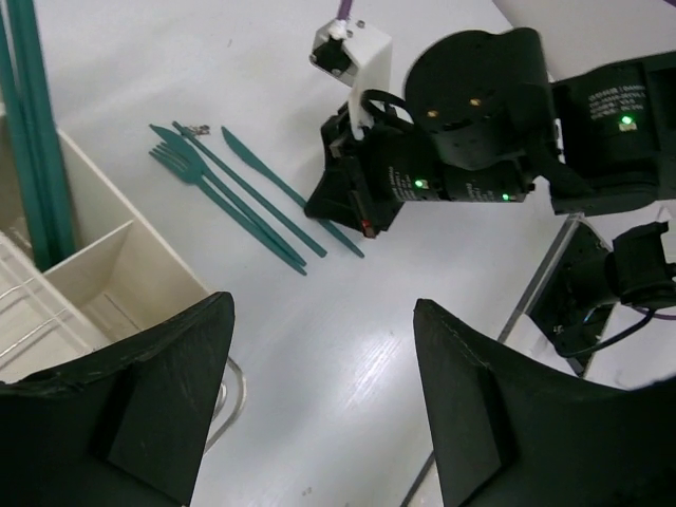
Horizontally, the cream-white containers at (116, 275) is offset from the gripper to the left.
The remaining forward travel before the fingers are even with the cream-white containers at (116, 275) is 0.053 meters.
